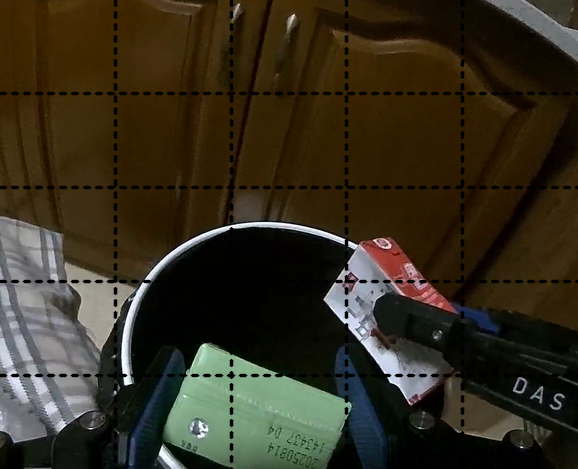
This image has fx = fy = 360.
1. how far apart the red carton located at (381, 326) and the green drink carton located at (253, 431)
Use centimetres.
9.8 centimetres.
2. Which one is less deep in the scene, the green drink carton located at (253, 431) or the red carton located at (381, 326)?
The green drink carton.
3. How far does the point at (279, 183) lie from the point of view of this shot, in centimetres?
55.5 centimetres.
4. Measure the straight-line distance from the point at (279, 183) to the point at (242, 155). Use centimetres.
7.3 centimetres.
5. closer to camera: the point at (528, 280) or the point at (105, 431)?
The point at (105, 431).
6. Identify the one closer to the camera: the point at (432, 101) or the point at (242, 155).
The point at (432, 101).
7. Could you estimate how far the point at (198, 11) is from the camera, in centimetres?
40.0 centimetres.
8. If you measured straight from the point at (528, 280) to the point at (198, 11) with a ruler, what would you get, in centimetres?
70.0 centimetres.
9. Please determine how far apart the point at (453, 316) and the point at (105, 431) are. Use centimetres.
13.8 centimetres.
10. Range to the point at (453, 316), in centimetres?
14.2 centimetres.
